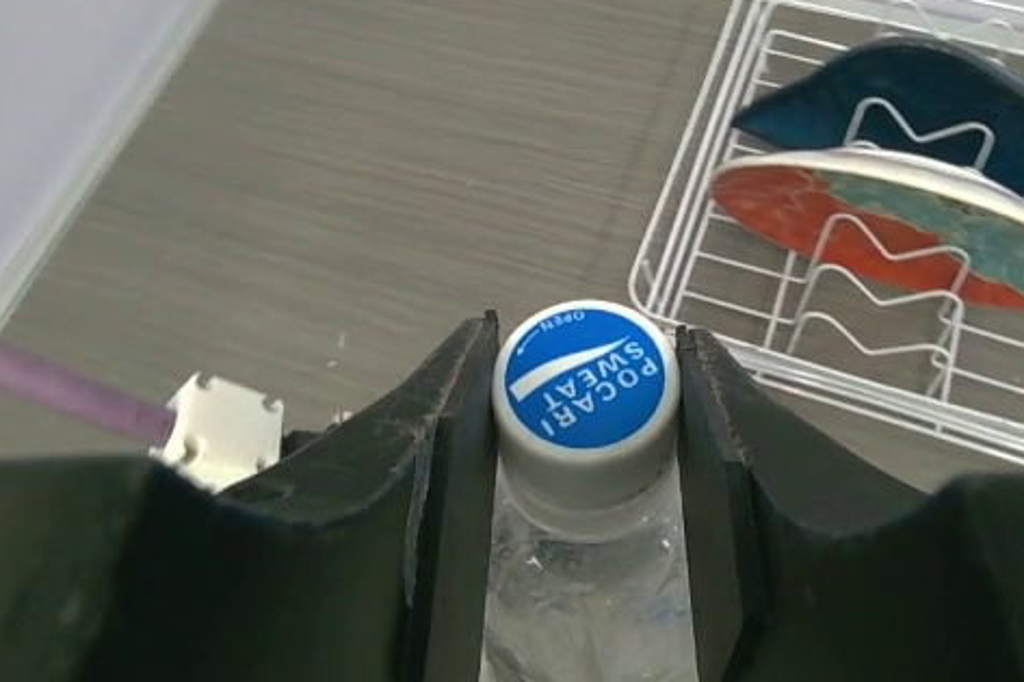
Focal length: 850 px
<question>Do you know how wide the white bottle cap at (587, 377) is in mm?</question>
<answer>Looks like 26 millimeters.</answer>
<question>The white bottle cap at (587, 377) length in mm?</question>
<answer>It's 37 millimeters long.</answer>
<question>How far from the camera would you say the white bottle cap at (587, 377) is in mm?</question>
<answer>Close to 127 millimeters.</answer>
